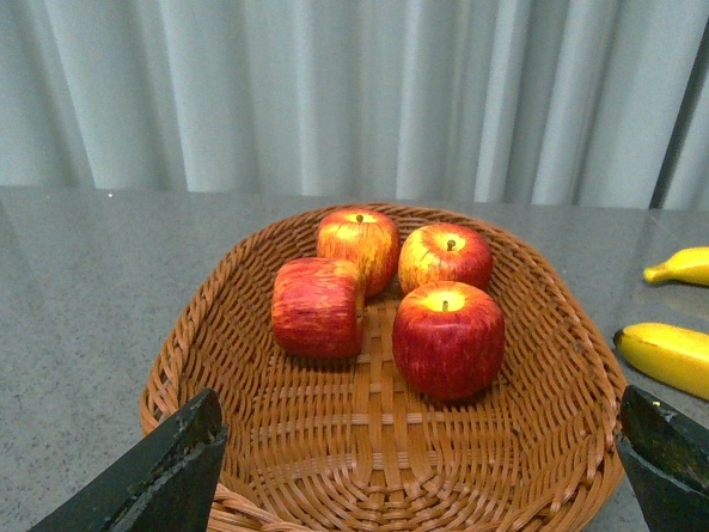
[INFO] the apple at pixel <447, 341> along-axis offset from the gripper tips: 5 in.
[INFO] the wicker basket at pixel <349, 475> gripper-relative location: 1 in left, then 5 in down, then 4 in forward.
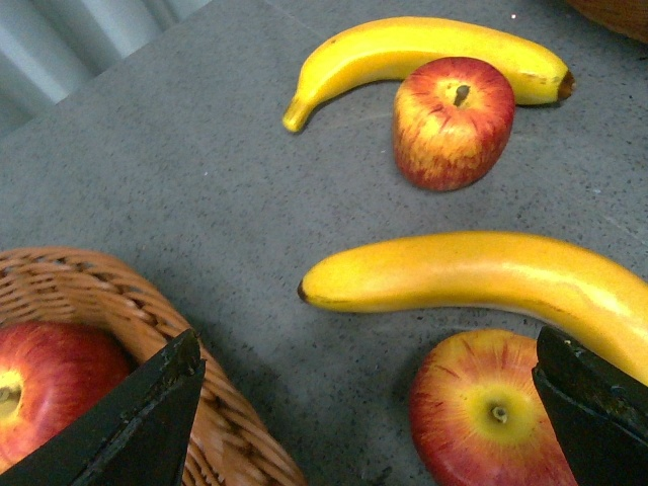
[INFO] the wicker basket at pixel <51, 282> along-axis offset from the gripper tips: 4 in.
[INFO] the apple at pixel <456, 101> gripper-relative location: 2 in right, then 1 in up, then 6 in forward.
